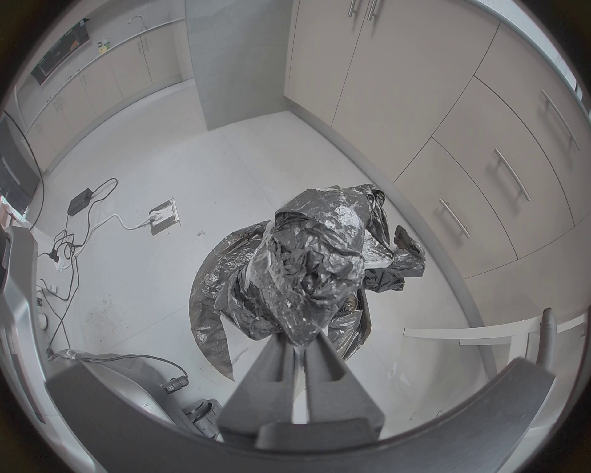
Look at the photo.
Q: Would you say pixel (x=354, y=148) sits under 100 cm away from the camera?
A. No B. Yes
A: B. Yes
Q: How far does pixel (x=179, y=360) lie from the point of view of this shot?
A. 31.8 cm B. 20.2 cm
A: A. 31.8 cm
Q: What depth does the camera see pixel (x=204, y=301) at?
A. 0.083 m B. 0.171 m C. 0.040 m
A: B. 0.171 m
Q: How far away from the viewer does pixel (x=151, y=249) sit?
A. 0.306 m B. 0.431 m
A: B. 0.431 m
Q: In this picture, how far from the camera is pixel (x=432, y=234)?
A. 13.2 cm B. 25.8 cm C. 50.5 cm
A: C. 50.5 cm
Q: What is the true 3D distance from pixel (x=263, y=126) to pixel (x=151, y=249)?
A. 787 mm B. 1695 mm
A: A. 787 mm
